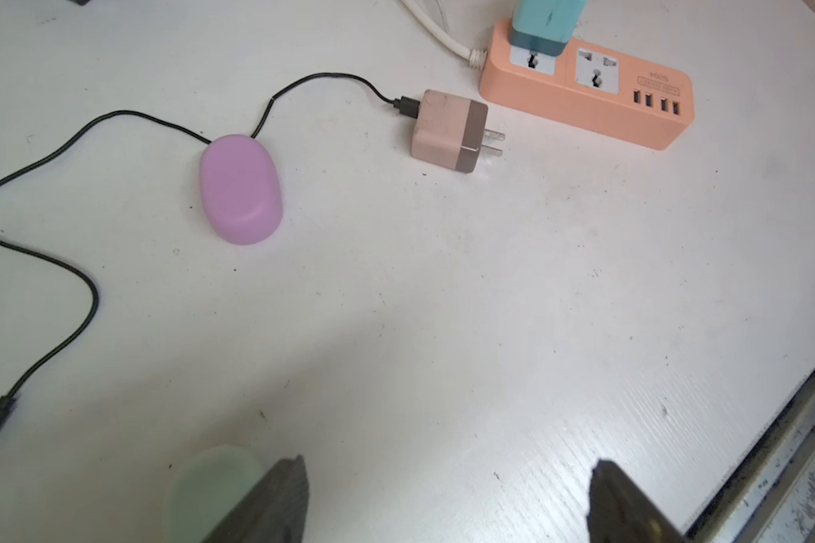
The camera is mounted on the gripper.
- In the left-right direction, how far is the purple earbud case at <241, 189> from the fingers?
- 4.5 inches left
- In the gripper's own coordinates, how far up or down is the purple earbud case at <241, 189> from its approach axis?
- 0.7 inches up
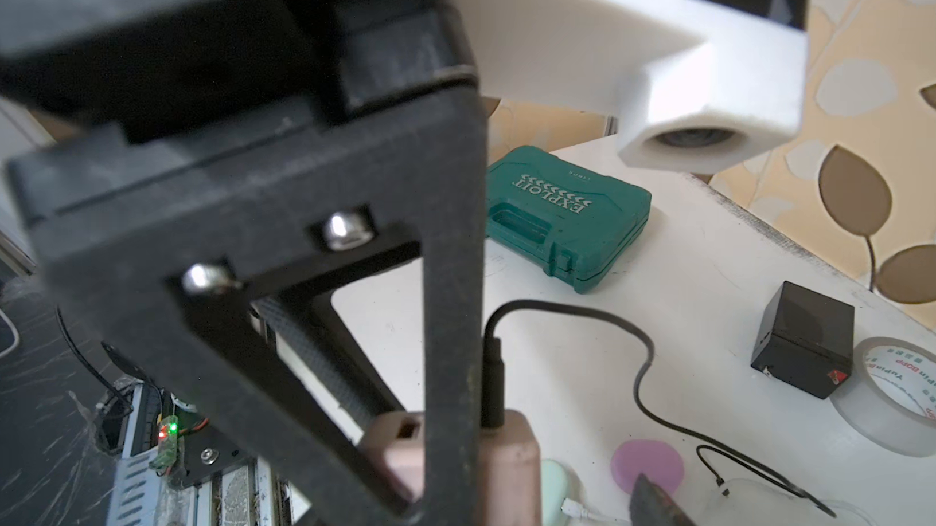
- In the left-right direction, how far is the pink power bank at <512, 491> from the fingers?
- 0.2 inches right
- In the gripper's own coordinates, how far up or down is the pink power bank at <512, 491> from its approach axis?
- 0.6 inches up
